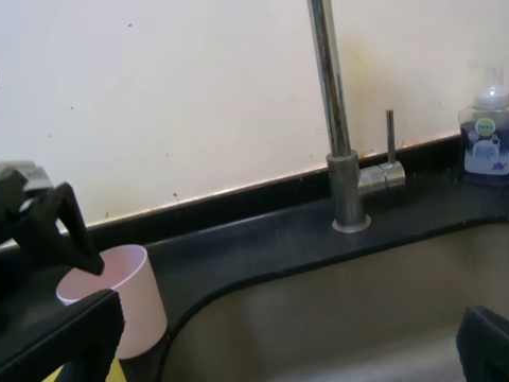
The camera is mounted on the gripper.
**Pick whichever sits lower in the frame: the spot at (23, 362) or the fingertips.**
The spot at (23, 362).

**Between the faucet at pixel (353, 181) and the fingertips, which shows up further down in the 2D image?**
The fingertips.

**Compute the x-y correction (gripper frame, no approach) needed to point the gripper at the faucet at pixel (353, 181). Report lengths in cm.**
7.1 centimeters right, 10.9 centimeters down.

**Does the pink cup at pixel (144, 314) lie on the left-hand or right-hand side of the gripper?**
Left.

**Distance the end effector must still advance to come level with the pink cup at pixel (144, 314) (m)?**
~0.149 meters.

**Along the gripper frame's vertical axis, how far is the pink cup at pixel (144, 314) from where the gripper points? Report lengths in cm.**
16.4 centimeters down.

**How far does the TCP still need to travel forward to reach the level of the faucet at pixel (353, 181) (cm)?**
~30.8 centimeters.

